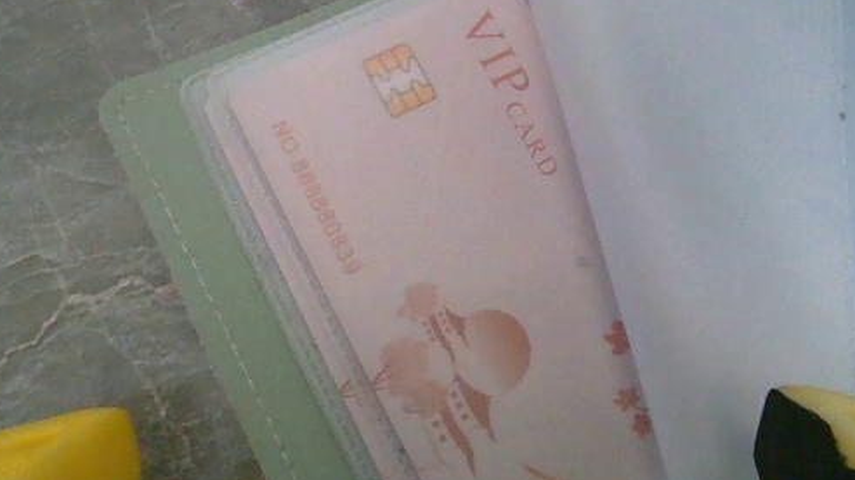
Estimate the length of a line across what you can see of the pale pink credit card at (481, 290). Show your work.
Physical size ~ 4.9 cm
Edge pixels: (319, 348), (600, 248)
Size in pixels = sqrt((600 - 319)**2 + (348 - 248)**2) = 298 px
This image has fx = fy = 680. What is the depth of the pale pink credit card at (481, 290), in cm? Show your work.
Depth = focal length * physical size / size in pixels = 680 * 4.9 / 298 = 11.2 cm
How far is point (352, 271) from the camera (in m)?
0.112
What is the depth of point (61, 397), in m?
0.107
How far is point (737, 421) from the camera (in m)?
0.106
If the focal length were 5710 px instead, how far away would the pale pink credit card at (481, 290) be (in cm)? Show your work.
Depth = focal length * physical size / size in pixels = 5710 * 4.9 / 298 = 93.9 cm
